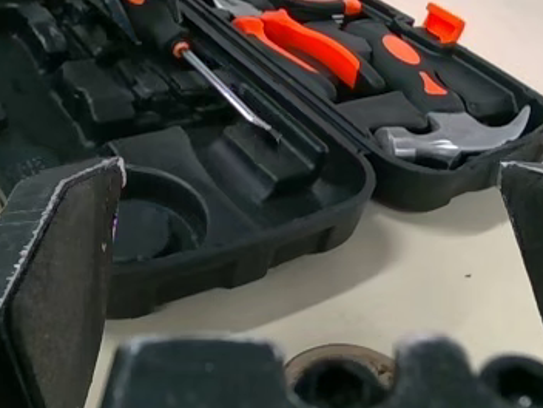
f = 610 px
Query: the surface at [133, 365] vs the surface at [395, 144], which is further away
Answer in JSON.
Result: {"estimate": "surface at [395, 144]"}
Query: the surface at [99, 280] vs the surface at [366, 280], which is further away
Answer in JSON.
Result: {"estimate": "surface at [366, 280]"}
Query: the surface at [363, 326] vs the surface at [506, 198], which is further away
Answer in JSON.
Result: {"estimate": "surface at [363, 326]"}
